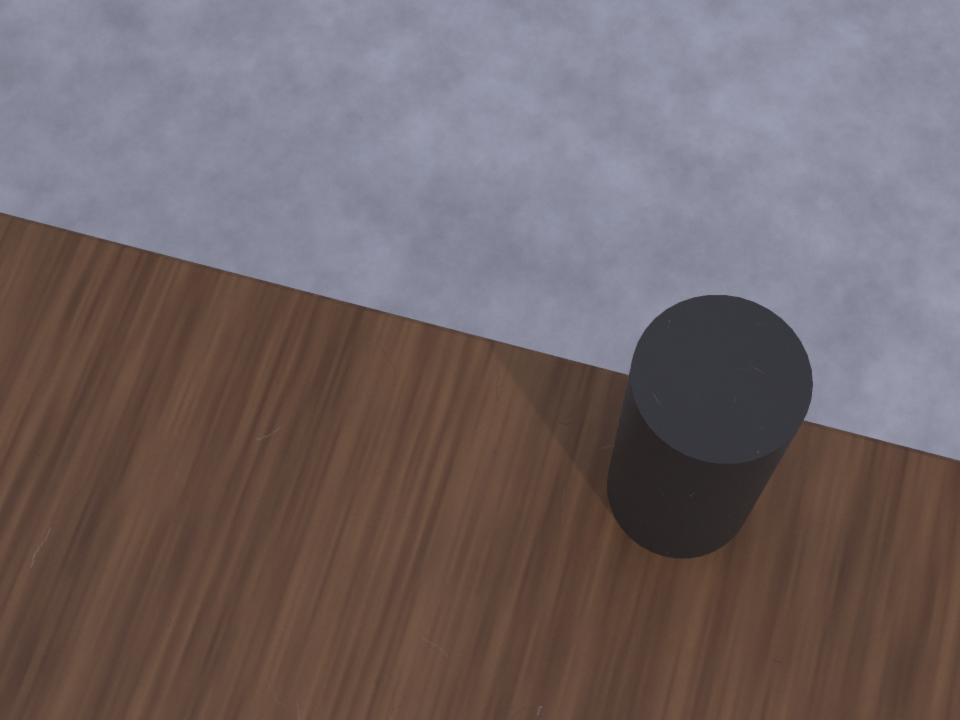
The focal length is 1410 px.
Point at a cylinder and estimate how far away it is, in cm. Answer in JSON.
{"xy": [705, 422], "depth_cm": 31.8}
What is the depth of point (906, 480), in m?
0.40
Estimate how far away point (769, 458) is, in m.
0.32
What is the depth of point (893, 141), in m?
1.41
